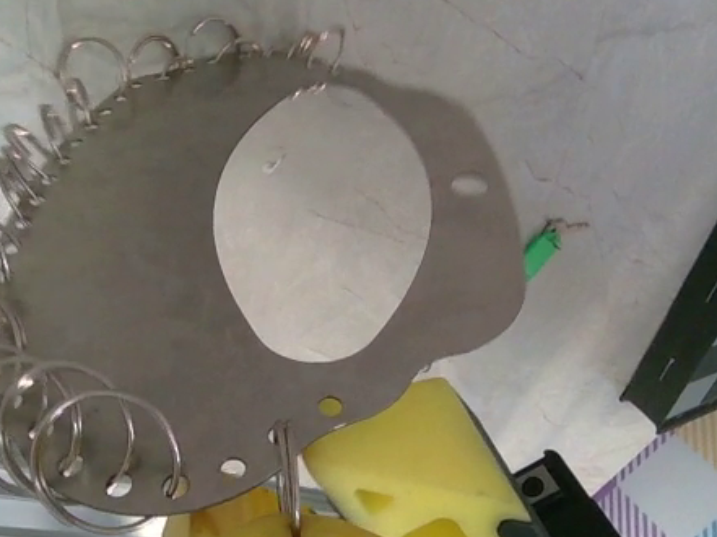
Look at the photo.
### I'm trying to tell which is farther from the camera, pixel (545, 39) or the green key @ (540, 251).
The green key @ (540, 251).

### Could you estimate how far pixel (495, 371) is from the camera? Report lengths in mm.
Pixel (495, 371) sits about 442 mm away.

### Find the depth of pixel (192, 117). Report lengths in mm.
228 mm from the camera.

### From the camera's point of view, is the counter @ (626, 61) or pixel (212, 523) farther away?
It would be the counter @ (626, 61).

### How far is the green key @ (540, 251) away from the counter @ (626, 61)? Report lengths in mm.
roughly 106 mm

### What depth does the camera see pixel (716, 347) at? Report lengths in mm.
496 mm or so.

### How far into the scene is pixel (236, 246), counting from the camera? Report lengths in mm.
Maybe 272 mm.

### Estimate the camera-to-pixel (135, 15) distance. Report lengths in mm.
It's 201 mm away.

